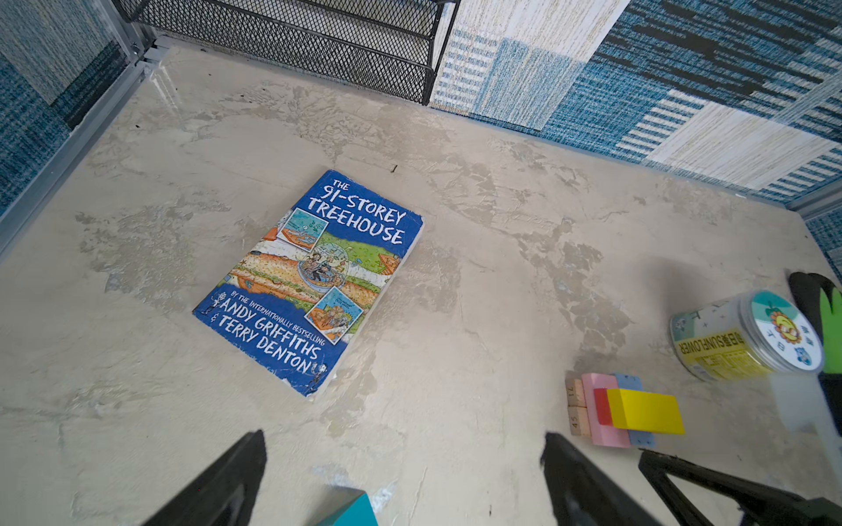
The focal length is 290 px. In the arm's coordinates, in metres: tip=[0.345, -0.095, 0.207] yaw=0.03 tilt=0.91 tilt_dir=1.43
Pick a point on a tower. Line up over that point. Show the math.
Tower: pixel (611, 430)
Spot straight below the gripper: (357, 408)
Error right in the image ≈ 0.236 m
Error up in the image ≈ -0.021 m
Image right, in the arm's axes = (cos(yaw), sin(yaw)) = (cos(0.03), sin(0.03)) = (1.000, 0.030)
Image up, in the arm's axes = (-sin(yaw), cos(yaw)) = (-0.030, 1.000)
Move = error right · image right + error up · image up = 0.236 · (1.000, 0.030) + (-0.021) · (-0.030, 1.000) = (0.237, -0.014) m
Target = tip + move = (0.345, -0.095) + (0.237, -0.014) = (0.582, -0.109) m
Distance to move = √(0.237² + (-0.014)²) = 0.237 m
Lined up before the move (within 0.02 m)? 0.237 ≥ 0.02, so no
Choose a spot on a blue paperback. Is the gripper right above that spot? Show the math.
Blue paperback: pixel (314, 282)
Spot straight below the gripper: (357, 408)
Error right in the image ≈ -0.048 m
Error up in the image ≈ 0.102 m
Image right, in the arm's axes = (cos(yaw), sin(yaw)) = (cos(0.03), sin(0.03)) = (1.000, 0.030)
Image up, in the arm's axes = (-sin(yaw), cos(yaw)) = (-0.030, 1.000)
Move = error right · image right + error up · image up = -0.048 · (1.000, 0.030) + 0.102 · (-0.030, 1.000) = (-0.051, 0.101) m
Target = tip + move = (0.345, -0.095) + (-0.051, 0.101) = (0.294, 0.006) m
Distance to move = √((-0.051)² + 0.101²) = 0.113 m
Lined up (within 0.02 m)? 0.113 ≥ 0.02, so no
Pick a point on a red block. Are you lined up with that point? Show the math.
Red block: pixel (600, 406)
Spot straight below the gripper: (357, 408)
Error right in the image ≈ 0.227 m
Error up in the image ≈ -0.002 m
Image right, in the arm's axes = (cos(yaw), sin(yaw)) = (cos(0.03), sin(0.03)) = (1.000, 0.030)
Image up, in the arm's axes = (-sin(yaw), cos(yaw)) = (-0.030, 1.000)
Move = error right · image right + error up · image up = 0.227 · (1.000, 0.030) + (-0.002) · (-0.030, 1.000) = (0.227, 0.005) m
Target = tip + move = (0.345, -0.095) + (0.227, 0.005) = (0.572, -0.090) m
Distance to move = √(0.227² + 0.005²) = 0.227 m
Lined up (within 0.02 m)? 0.227 ≥ 0.02, so no
